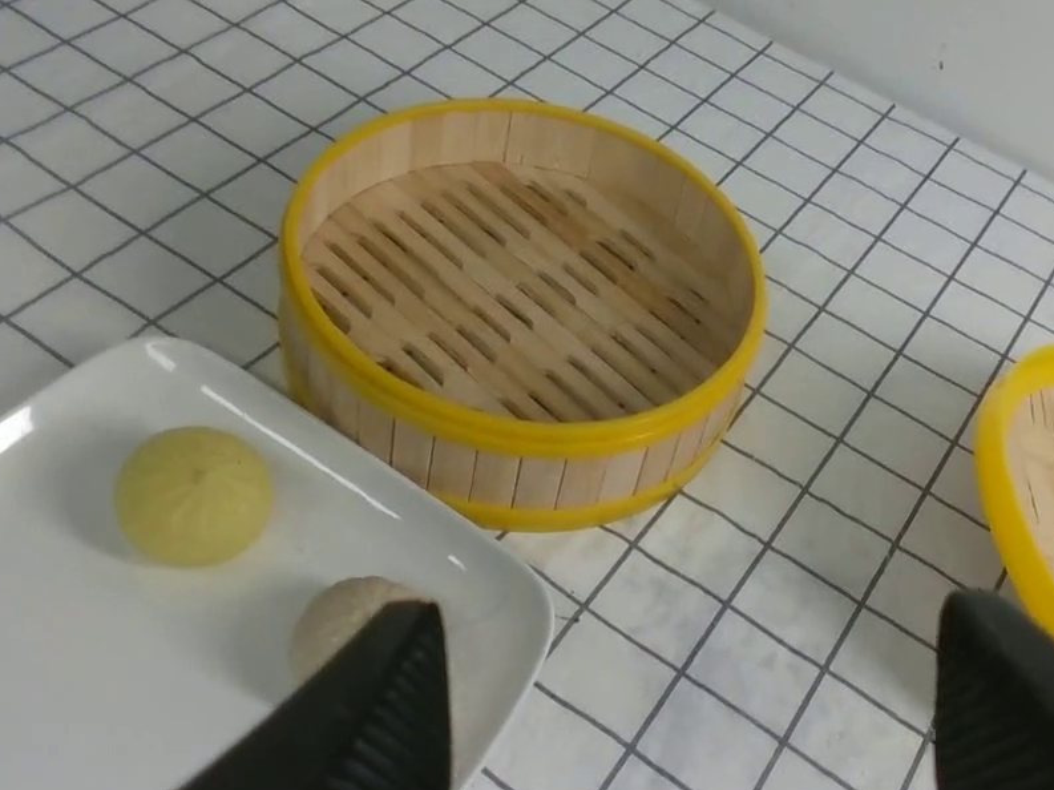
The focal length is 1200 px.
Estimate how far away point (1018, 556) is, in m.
0.462
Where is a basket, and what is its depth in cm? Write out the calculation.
Location: (525, 275)
Opposite edges: (314, 164), (721, 435)
Size in pixels = √((721 − 314)² + (435 − 164)²) = 489 px
True size ≈ 22.5 cm
Depth = focal length × true size ÷ size in pixels = 1200 × 22.5 ÷ 489 = 55.2 cm
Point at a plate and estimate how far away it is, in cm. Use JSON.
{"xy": [16, 674], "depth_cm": 43.2}
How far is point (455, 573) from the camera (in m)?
0.489
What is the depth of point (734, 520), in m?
0.548
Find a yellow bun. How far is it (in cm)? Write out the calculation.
Location: (194, 488)
Opposite edges: (194, 427), (194, 565)
Size in pixels = 565 − 427 = 138 px
True size ≈ 5.3 cm
Depth = focal length × true size ÷ size in pixels = 1200 × 5.3 ÷ 138 = 46.1 cm
